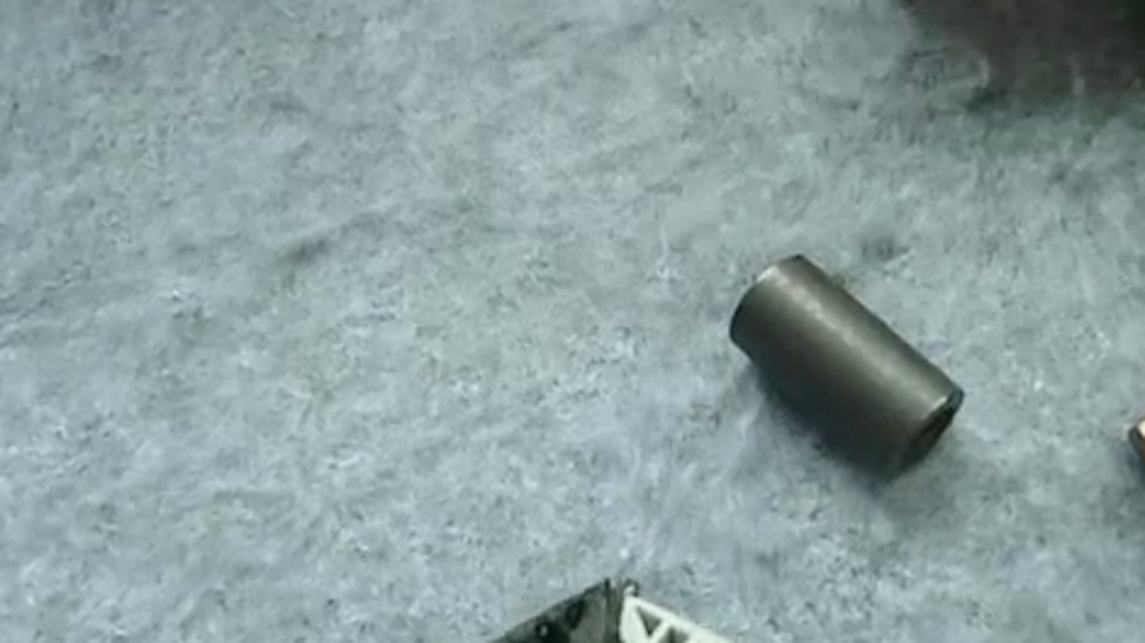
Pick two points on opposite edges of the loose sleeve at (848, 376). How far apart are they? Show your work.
Actual size ≈ 3.7 cm
Opposite edges: (747, 290), (932, 448)
Size in pixels = √((932 − 747)² + (448 − 290)²) = 243 px
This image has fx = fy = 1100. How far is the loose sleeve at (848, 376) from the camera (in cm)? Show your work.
Depth = focal length × actual size / size in pixels = 1100 × 3.7 / 243 = 16.7 cm
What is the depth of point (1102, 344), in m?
0.172
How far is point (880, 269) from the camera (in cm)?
18.2
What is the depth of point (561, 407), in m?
0.184
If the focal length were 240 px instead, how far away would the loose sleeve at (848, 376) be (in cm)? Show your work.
Depth = focal length × actual size / size in pixels = 240 × 3.7 / 243 = 3.7 cm
